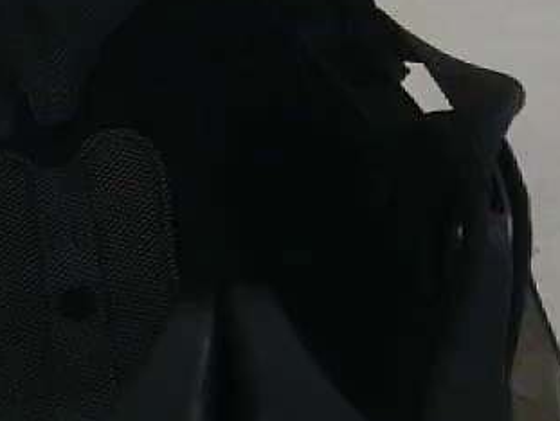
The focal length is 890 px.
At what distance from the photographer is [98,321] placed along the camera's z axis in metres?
0.310

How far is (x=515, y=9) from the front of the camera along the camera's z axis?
21.37 inches

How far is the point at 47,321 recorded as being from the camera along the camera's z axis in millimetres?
308

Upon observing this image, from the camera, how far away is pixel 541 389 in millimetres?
331

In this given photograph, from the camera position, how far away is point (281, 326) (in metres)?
0.106

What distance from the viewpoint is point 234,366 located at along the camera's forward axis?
100mm

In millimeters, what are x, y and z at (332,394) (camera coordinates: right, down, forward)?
(5, 18, 92)

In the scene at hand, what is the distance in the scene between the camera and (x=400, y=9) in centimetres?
54.8

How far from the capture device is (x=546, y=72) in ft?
1.610

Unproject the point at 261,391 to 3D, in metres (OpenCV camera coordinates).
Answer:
(-0.002, 0.018, 0.092)

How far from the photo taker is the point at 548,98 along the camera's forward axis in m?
0.471
